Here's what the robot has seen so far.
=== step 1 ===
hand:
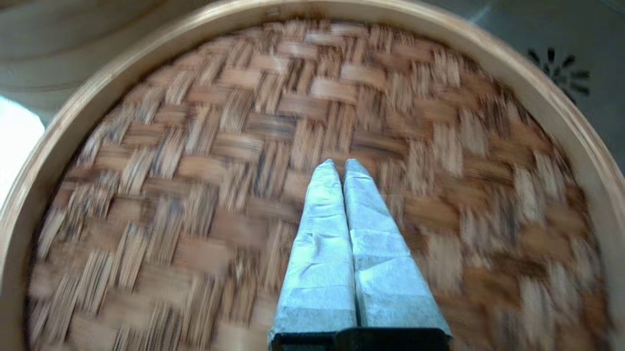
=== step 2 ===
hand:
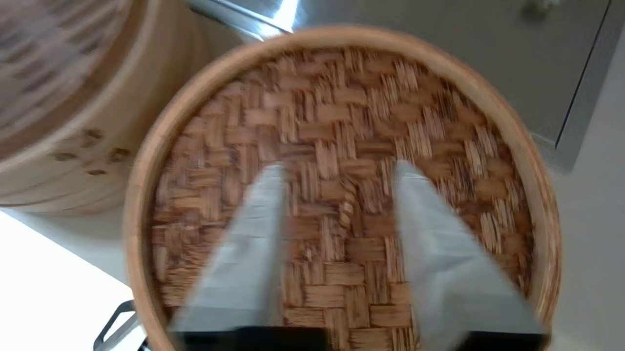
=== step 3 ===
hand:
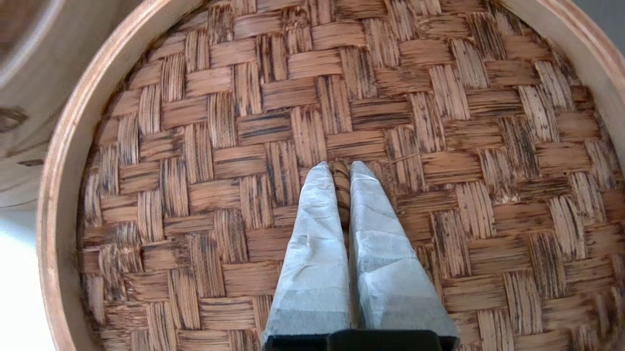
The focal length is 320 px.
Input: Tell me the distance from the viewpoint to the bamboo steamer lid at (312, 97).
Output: Roughly 16.4 centimetres
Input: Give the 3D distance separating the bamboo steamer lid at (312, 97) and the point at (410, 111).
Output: Roughly 5.0 centimetres
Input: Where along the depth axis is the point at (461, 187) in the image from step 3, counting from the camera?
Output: Roughly 14.7 centimetres
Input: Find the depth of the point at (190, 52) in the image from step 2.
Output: Roughly 30.0 centimetres
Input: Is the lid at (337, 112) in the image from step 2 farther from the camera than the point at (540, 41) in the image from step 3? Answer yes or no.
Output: Yes
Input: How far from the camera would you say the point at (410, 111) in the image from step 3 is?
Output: Roughly 15.6 centimetres
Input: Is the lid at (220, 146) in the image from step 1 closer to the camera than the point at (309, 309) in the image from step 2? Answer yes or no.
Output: Yes
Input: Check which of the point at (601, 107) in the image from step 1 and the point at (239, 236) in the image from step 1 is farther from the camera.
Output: The point at (601, 107) in the image from step 1
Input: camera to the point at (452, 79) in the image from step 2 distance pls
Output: Roughly 21.8 centimetres
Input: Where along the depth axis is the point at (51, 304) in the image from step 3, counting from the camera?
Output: Roughly 15.1 centimetres
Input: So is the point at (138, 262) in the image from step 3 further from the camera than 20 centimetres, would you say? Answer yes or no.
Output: No
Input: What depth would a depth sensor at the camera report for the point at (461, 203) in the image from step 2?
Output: Roughly 19.5 centimetres
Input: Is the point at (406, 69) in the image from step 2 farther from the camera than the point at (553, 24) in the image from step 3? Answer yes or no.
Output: Yes
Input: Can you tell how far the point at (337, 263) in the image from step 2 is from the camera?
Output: Roughly 18.6 centimetres
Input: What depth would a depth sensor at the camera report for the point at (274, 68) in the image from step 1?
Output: Roughly 16.5 centimetres
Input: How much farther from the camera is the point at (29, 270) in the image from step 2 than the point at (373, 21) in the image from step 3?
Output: 14.4 centimetres
